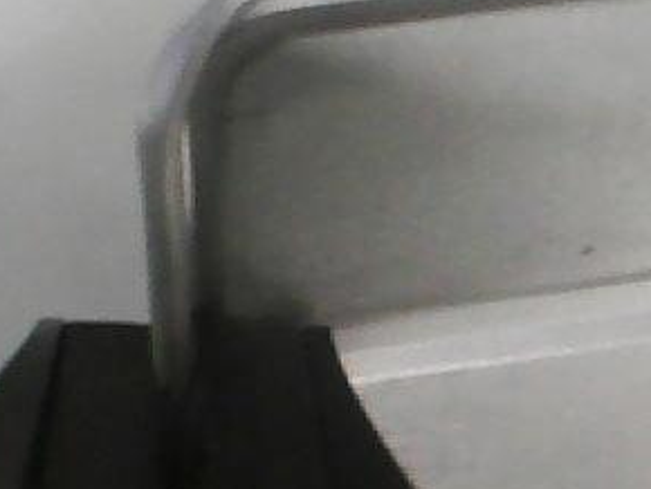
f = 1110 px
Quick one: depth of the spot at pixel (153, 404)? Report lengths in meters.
0.105 m
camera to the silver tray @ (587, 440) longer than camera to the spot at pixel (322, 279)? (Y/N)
Y
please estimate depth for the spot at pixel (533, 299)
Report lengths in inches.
6.6 in
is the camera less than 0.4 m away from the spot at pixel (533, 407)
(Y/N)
Y
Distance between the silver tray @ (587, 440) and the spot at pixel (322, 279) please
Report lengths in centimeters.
5.5 cm
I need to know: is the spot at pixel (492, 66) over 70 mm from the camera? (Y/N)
Y
